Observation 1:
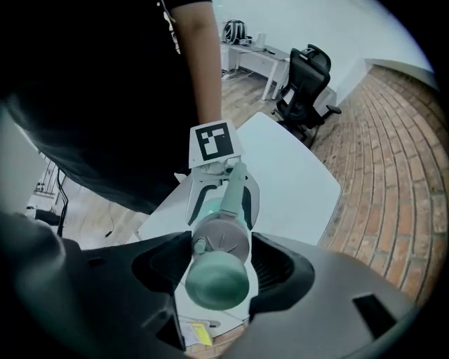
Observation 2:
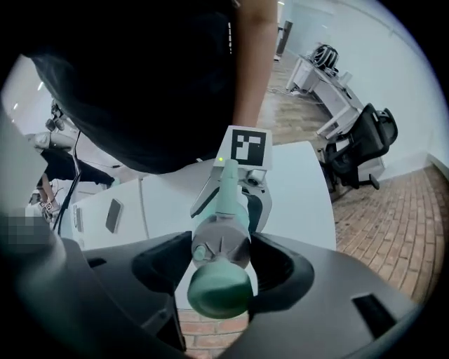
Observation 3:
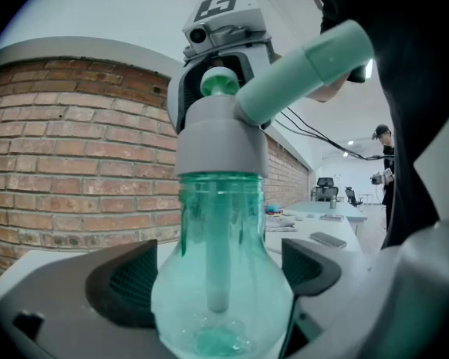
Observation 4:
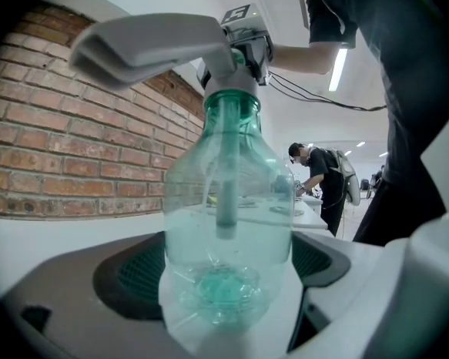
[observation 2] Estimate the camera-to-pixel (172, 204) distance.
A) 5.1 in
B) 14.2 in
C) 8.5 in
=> B) 14.2 in
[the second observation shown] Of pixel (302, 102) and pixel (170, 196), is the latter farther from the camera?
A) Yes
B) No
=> B) No
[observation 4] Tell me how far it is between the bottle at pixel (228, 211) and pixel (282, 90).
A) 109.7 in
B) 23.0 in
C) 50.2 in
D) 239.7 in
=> A) 109.7 in
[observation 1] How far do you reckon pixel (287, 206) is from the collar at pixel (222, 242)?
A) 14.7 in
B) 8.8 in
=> A) 14.7 in
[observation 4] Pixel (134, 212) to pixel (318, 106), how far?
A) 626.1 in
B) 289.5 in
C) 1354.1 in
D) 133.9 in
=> D) 133.9 in
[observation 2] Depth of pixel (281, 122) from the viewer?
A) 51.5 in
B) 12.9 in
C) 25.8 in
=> A) 51.5 in
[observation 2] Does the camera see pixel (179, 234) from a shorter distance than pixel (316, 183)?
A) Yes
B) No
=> A) Yes
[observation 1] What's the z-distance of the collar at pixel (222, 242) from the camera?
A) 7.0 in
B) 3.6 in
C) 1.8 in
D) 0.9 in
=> B) 3.6 in
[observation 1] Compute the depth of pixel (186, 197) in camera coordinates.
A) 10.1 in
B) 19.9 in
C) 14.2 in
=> C) 14.2 in
